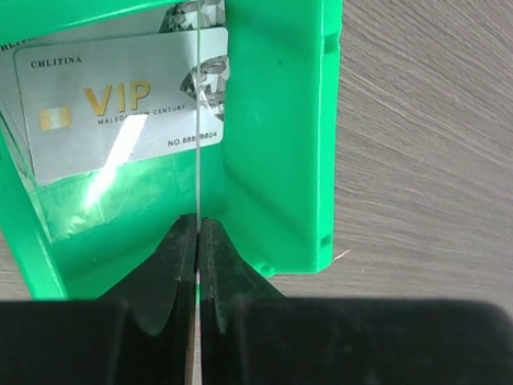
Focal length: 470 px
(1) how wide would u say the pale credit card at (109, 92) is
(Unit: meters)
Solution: About 0.052 meters.
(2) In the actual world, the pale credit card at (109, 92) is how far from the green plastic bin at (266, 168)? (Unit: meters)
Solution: Close to 0.079 meters.
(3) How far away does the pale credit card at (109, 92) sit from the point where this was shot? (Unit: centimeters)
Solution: About 18.6 centimeters.
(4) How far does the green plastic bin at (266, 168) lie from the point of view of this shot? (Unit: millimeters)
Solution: About 218 millimeters from the camera.
